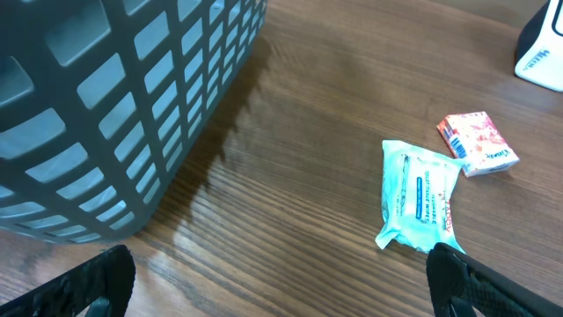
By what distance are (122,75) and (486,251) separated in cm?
33.9

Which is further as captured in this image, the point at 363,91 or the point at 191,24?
the point at 363,91

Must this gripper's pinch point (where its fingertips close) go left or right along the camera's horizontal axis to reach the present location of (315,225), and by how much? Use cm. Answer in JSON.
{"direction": "right", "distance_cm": 3.2}

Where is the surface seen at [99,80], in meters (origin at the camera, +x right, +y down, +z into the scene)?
(-0.075, -0.032, 0.117)

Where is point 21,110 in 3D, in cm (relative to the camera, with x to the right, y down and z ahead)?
(-8.5, -1.6, 9.2)

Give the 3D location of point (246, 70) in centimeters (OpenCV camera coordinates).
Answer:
(-4.7, -11.8, 38.0)

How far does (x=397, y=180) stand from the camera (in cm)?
27.7

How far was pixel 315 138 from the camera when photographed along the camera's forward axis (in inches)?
12.98

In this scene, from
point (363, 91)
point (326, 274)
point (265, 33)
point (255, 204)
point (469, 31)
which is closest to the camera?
point (326, 274)

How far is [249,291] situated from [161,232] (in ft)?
0.304

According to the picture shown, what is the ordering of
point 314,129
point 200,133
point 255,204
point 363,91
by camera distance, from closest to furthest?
point 255,204 < point 200,133 < point 314,129 < point 363,91

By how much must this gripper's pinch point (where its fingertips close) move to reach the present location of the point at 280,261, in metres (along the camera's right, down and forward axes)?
(-0.001, 0.056, 0.156)

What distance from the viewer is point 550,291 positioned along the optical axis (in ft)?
0.869

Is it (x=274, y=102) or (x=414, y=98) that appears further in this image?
(x=414, y=98)

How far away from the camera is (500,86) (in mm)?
427

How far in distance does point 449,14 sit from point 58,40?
2.056 feet

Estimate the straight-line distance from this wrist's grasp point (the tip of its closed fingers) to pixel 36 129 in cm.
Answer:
9.7

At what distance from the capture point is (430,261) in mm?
91

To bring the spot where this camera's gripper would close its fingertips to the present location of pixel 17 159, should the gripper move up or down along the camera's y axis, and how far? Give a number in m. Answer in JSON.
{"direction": "up", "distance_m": 0.033}

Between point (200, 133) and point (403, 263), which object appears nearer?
point (403, 263)

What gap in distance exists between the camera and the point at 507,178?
0.332 metres

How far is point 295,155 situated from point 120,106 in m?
0.201

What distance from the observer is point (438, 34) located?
1.597 feet

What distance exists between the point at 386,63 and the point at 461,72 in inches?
4.74

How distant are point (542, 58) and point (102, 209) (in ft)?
1.885

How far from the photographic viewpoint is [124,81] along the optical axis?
13.1cm

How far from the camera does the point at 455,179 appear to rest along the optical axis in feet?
0.915
